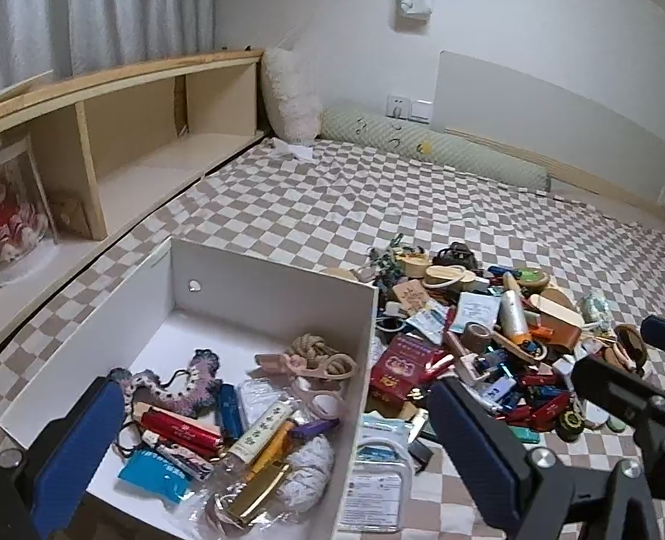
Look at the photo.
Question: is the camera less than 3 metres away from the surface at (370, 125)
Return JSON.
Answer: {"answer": true}

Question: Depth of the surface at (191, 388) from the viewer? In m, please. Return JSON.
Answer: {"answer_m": 0.353}

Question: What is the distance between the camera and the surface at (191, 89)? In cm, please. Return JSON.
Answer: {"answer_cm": 102.8}

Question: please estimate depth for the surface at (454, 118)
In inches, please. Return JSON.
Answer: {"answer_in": 49.3}

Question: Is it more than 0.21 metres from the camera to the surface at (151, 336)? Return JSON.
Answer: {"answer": true}

